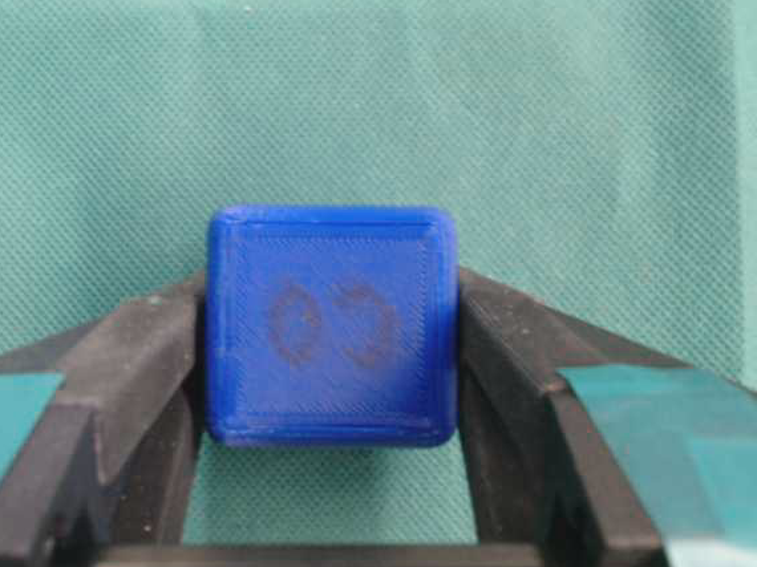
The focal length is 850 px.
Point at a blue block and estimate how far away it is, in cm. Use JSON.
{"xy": [332, 324], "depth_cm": 13.3}
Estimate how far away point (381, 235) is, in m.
0.133
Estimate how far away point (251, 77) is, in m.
0.174
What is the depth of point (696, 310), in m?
0.171
